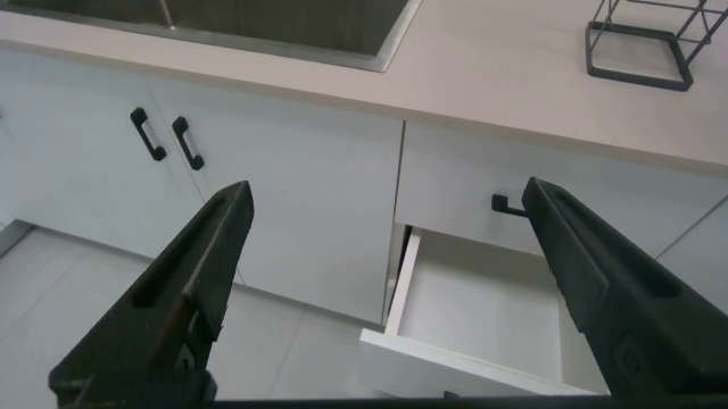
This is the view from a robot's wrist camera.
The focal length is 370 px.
The point at column 256, row 243 appears at a camera distance of seventy-six centimetres.
Between the point at column 581, row 135 and the point at column 206, row 150, the greater distance from the camera belongs to the point at column 206, row 150.
Between the point at column 256, row 243 and the point at column 29, row 323, the distance is sixty-three centimetres.
The 3D distance between the point at column 149, row 161 and the point at column 575, row 52 comes to sixty-nine centimetres.
Given the point at column 29, row 323 and the point at column 438, row 244, the farther one from the lens is the point at column 29, row 323.
The direct distance between the point at column 206, row 150 and the point at column 581, row 135 works out to fifty-two centimetres.
The point at column 149, row 161 sits sixty-five centimetres from the camera.
